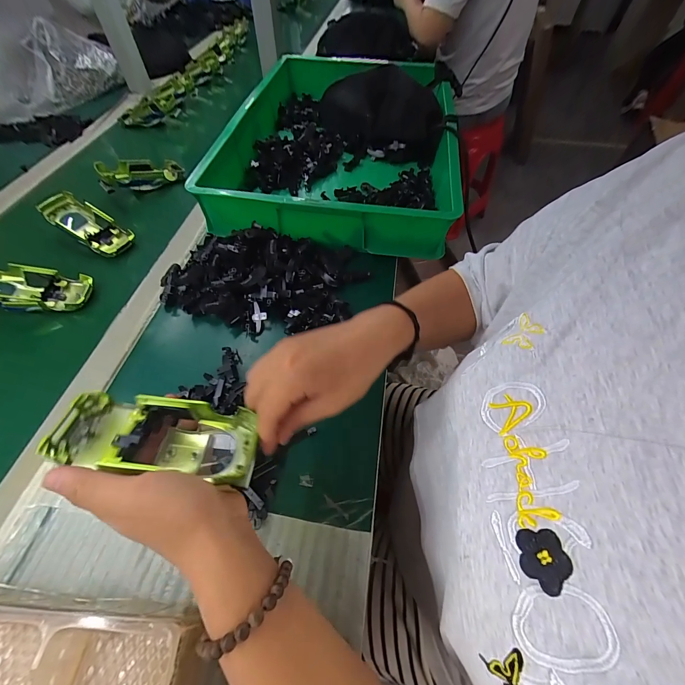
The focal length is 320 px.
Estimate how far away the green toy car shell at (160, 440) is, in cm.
23.5
